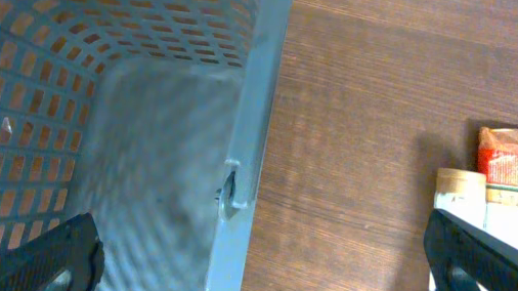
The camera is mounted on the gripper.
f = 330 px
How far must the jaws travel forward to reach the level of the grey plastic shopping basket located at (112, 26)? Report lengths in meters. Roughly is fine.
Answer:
0.30 m from the fingertips.
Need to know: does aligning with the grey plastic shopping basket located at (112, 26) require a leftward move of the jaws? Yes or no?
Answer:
Yes
